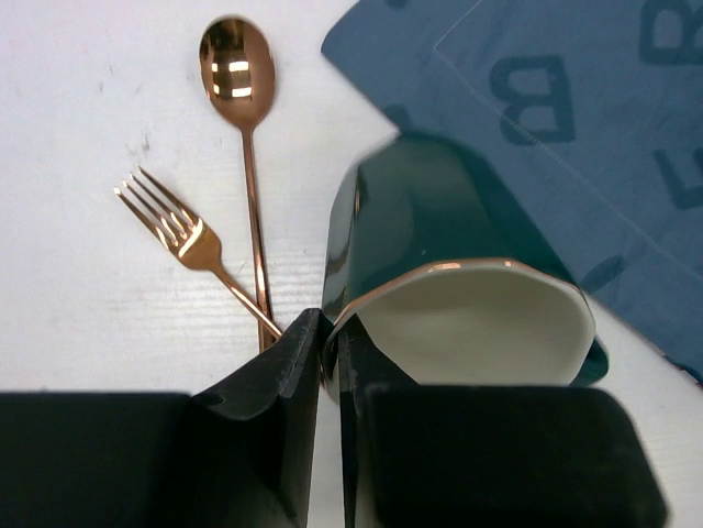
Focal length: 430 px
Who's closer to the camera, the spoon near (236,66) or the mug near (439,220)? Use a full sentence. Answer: Of the mug near (439,220) and the spoon near (236,66), the one nearer the lens is the mug.
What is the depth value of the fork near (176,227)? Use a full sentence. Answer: Looking through the camera, the fork near (176,227) is about 0.228 m away.
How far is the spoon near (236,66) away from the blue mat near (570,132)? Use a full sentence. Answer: A string stretched from the spoon near (236,66) to the blue mat near (570,132) would measure 0.186 m.
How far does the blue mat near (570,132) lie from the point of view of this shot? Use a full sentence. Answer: The z-distance from the camera to the blue mat near (570,132) is 0.239 m.
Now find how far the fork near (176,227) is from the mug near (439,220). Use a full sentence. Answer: From the mug near (439,220) to the fork near (176,227) it is 0.150 m.
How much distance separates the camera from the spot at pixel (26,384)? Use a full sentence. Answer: From the viewpoint of this photo, the spot at pixel (26,384) is 0.217 m away.
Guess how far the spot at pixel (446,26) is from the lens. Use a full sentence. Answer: The estimated depth of the spot at pixel (446,26) from the camera is 0.246 m.
